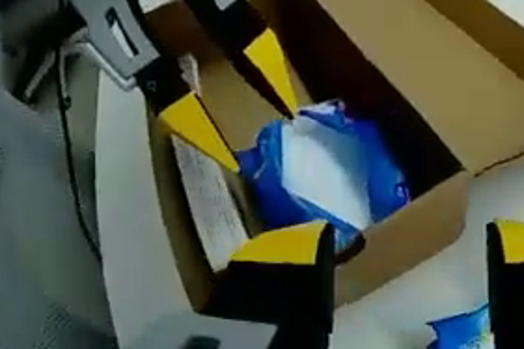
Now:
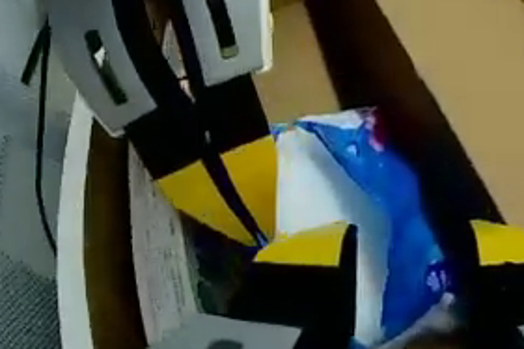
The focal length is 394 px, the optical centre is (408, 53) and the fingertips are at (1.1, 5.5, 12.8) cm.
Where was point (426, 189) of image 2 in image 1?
[388, 138]
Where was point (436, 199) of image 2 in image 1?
[395, 142]
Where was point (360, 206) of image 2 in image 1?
[344, 155]
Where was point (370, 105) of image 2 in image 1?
[338, 96]
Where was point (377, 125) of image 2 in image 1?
[347, 108]
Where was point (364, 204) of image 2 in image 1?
[346, 153]
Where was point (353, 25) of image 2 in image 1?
[318, 42]
